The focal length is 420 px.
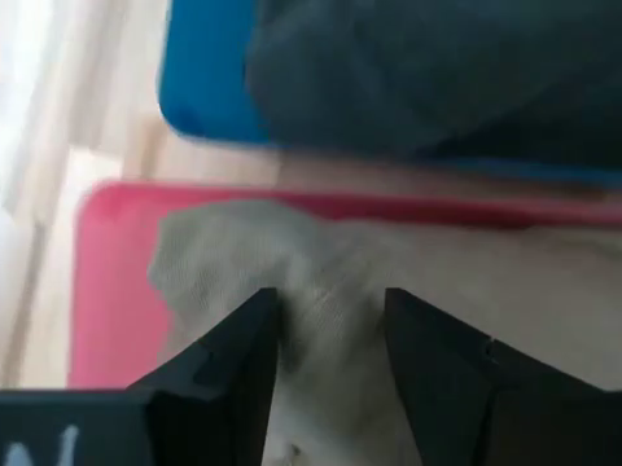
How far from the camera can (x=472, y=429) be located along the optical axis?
65 millimetres

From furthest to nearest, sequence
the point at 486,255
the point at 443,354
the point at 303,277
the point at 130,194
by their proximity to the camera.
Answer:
the point at 130,194
the point at 486,255
the point at 303,277
the point at 443,354

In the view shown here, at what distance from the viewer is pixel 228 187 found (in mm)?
230

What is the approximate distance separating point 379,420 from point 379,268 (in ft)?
0.141

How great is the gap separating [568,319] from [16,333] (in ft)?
1.011

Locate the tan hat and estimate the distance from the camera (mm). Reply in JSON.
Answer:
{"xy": [331, 260], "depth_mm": 124}

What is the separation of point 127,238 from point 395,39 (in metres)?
0.136

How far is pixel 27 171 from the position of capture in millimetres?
264

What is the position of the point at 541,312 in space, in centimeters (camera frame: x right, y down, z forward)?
(7.2, 2.5, 13.4)

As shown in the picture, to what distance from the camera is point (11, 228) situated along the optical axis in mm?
267

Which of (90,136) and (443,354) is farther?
(90,136)

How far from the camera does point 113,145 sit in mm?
249

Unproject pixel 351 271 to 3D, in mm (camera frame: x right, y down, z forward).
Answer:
(12, 11, 124)

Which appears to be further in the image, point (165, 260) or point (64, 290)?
point (64, 290)

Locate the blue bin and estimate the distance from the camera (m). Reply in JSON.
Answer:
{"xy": [202, 78], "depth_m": 0.170}

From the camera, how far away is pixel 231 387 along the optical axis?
0.196ft

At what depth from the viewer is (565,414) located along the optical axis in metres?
0.046

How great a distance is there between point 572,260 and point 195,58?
0.161 metres

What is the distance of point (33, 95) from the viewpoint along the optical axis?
0.262 m
